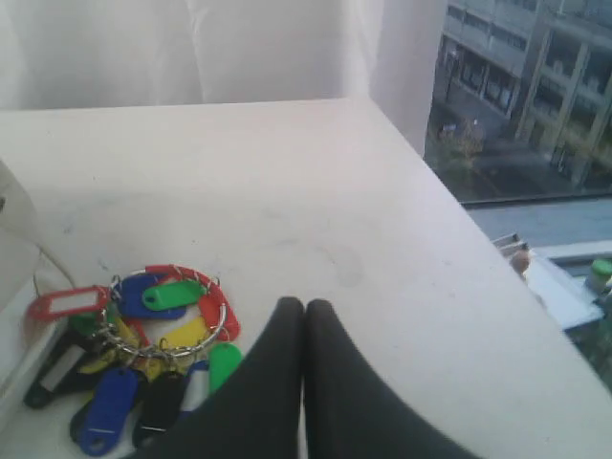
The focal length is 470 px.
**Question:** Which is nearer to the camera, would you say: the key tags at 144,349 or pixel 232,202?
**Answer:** Closer: the key tags at 144,349

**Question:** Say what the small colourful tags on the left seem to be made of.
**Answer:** Plastic

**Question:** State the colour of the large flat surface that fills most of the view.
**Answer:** White or off-white

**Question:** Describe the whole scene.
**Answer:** A pile of colourful key tags, with a beaded or chain-like loop and a red cord among them, lies at the left of a pale tabletop. A dark gripper part pokes up from the bottom edge, and a white object sits at the far left. Beyond the table there is a pale backdrop and, to the right, a blurry background with a grey floor.

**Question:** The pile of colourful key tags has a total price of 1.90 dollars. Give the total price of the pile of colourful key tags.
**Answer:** 1.90 dollars

